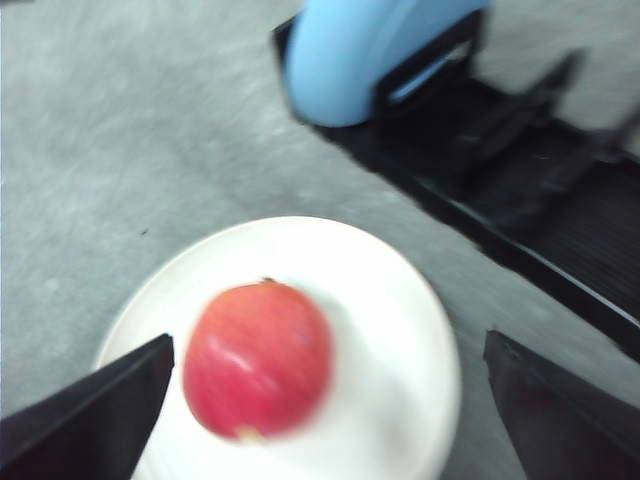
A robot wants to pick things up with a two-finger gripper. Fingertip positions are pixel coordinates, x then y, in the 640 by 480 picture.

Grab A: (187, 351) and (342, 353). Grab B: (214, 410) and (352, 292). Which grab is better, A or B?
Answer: A

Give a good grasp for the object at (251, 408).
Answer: [[189, 427], [329, 303]]

